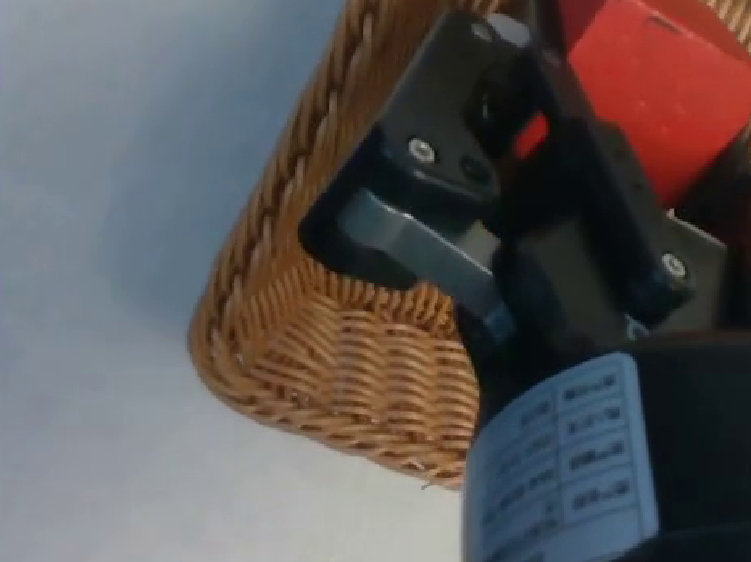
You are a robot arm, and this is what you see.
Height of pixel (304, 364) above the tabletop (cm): 4.4
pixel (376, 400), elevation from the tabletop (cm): 4.7
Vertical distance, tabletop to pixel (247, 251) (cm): 6.0
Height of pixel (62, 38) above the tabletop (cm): 0.0
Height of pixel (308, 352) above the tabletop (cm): 3.9
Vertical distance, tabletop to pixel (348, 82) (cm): 6.0
